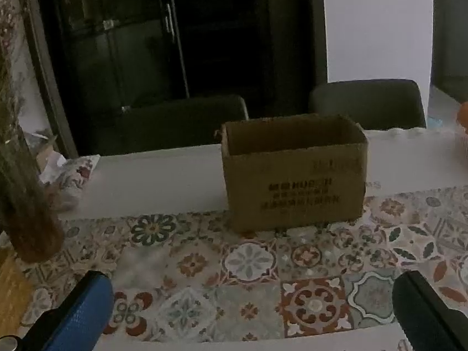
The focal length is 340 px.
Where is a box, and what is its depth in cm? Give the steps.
Pixel: (293, 173)
Edges: (223, 178), (367, 166)
Apparent size = sqrt((367 - 223)**2 + (178 - 166)**2) = 144 px
Real size ~ 23.3 cm
Depth = focal length * real size / apparent size = 340 * 23.3 / 144 = 55.0 cm
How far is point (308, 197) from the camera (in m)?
0.558
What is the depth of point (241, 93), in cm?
184.5
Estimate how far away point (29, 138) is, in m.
1.606
